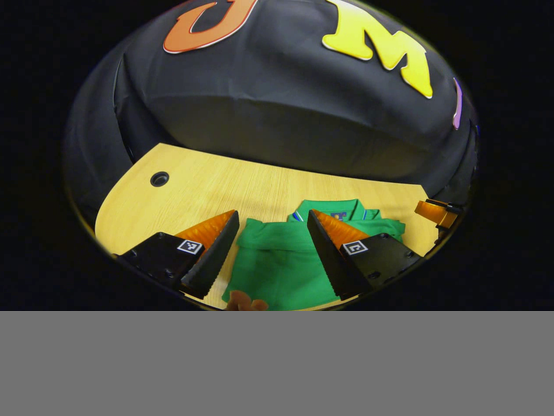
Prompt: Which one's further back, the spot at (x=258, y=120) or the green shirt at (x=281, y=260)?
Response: spot at (x=258, y=120)

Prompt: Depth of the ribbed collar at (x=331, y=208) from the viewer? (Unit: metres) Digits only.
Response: 0.258

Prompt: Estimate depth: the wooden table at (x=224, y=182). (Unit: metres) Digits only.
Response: 0.277

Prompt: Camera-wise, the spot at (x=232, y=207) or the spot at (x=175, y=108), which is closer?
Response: spot at (x=232, y=207)

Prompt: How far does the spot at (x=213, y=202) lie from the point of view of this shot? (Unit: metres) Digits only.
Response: 0.230

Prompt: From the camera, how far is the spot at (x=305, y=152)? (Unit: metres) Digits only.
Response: 0.315

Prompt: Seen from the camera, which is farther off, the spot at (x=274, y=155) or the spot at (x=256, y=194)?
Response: spot at (x=274, y=155)

